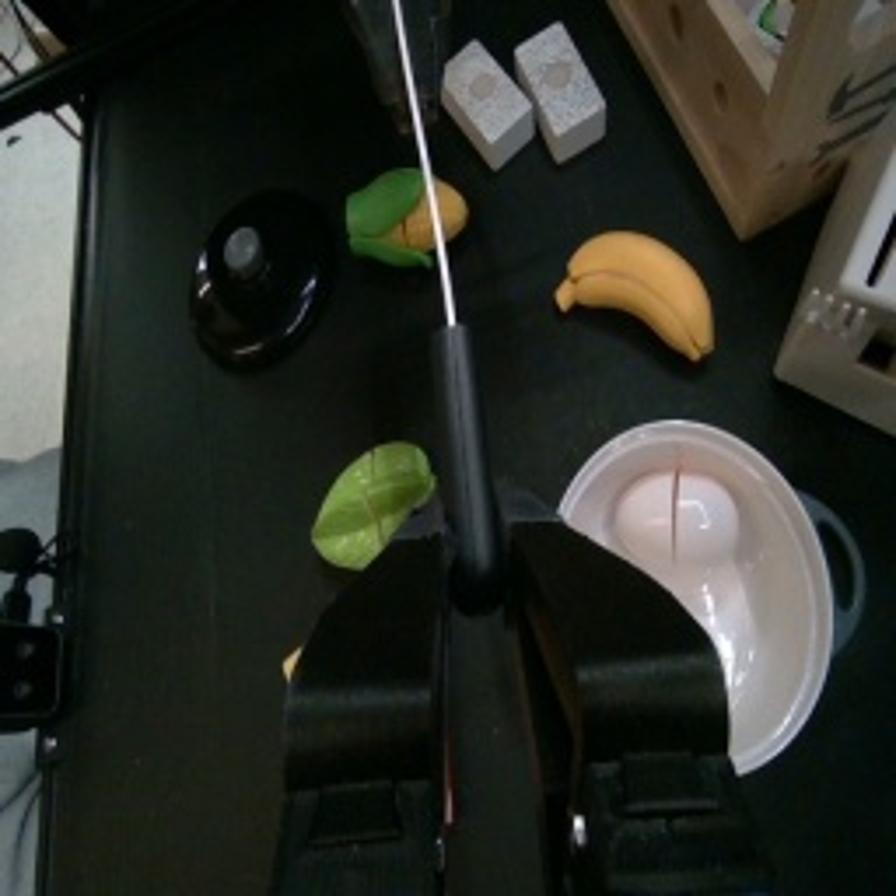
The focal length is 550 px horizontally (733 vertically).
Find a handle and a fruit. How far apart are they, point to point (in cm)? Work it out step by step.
Handle: at (848, 607), depth ≈ 27.4 cm
Fruit: at (638, 274), depth ≈ 33.0 cm
Gap across the image ≈ 16.3 cm
Depth gap = 33.0 − 27.4 = 5.6 cm
Total distance = √(gap across the image² + depth gap²) = √(16.3² + 5.6²) = 17.2 cm
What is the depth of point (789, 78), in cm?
25.7
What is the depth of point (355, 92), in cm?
45.8
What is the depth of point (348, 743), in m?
0.07
